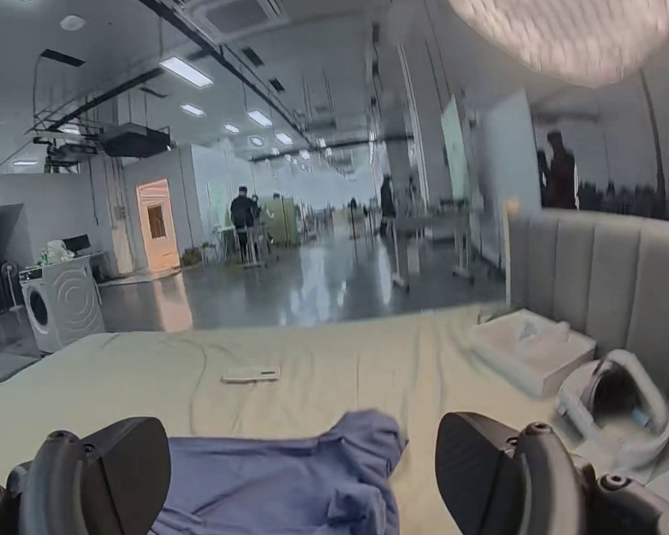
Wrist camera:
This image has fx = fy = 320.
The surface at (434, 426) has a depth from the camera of 55 centimeters.
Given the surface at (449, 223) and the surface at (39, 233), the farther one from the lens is the surface at (39, 233).
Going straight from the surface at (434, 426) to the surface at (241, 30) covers 428 centimeters.
